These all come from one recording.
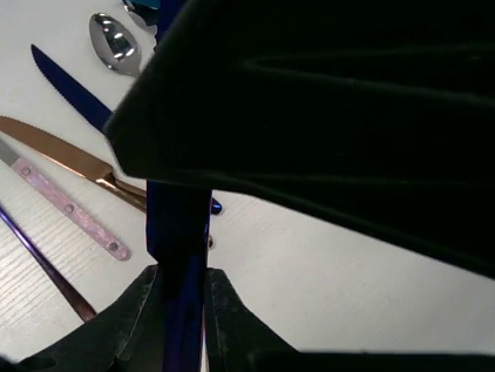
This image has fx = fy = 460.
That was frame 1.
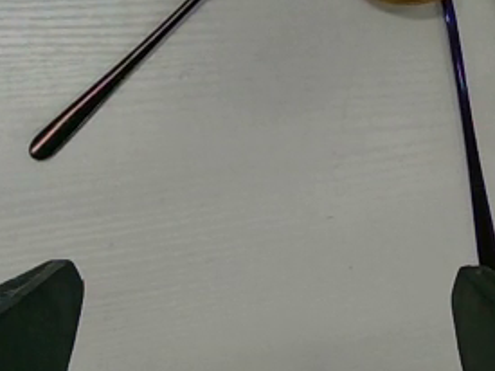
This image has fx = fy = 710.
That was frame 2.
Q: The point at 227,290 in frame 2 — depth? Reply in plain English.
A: Roughly 328mm from the viewpoint.
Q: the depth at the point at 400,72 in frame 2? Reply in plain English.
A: 338mm or so.
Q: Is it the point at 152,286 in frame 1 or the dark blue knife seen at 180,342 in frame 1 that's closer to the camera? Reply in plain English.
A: The point at 152,286 in frame 1 sits closer.
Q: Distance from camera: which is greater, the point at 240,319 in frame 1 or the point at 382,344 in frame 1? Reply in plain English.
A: The point at 382,344 in frame 1 is further.
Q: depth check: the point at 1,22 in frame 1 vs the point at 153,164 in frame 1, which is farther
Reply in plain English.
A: Looks like the point at 1,22 in frame 1.
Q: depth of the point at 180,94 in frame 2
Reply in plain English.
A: Estimated at 326mm.
